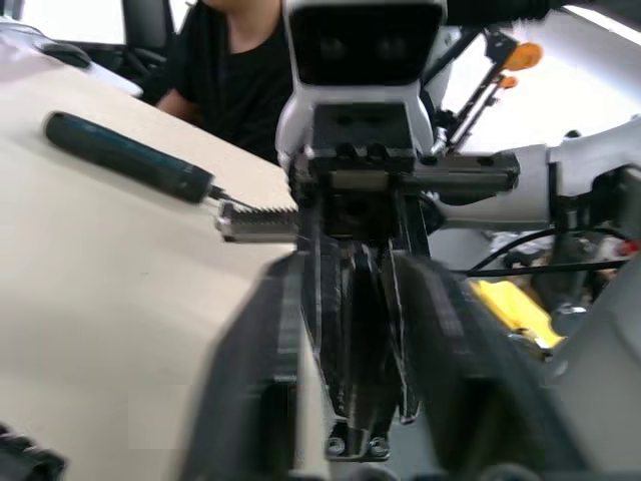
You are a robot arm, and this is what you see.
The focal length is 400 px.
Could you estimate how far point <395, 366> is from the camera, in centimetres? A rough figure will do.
10
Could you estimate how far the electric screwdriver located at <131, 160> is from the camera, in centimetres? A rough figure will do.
43
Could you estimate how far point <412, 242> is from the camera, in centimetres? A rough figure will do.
12
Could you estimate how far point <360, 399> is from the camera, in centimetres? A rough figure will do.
10
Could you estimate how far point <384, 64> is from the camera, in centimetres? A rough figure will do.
13
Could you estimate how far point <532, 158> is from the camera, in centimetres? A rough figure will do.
29
